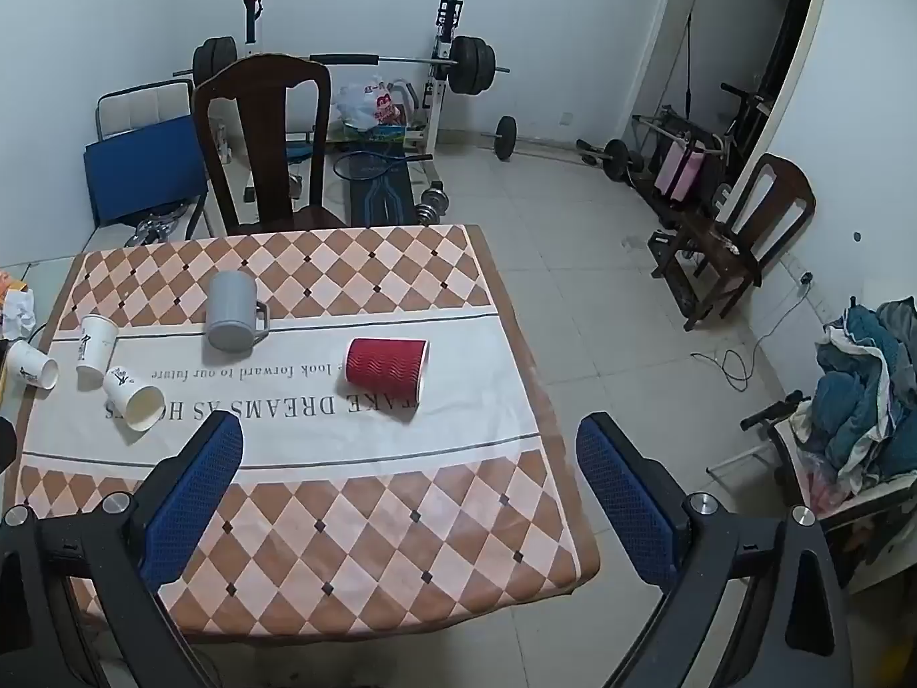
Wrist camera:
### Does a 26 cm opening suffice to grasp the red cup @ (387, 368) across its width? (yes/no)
yes

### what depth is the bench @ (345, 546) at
44.2 cm

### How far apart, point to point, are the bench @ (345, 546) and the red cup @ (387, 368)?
24.8 cm

